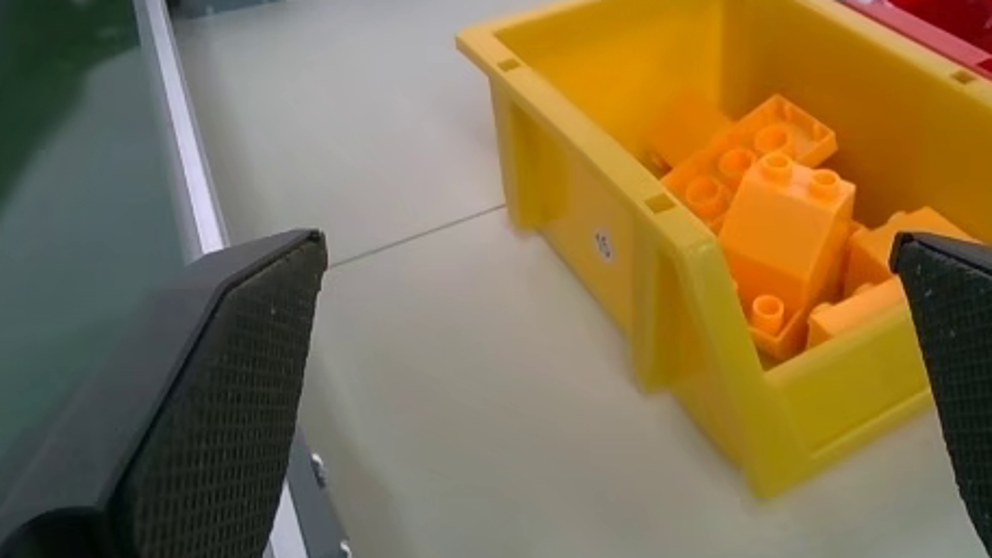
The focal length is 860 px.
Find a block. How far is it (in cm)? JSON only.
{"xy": [784, 229], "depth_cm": 25.3}
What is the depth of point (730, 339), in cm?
20.4
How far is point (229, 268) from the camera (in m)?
0.084
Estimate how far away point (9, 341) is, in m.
0.210
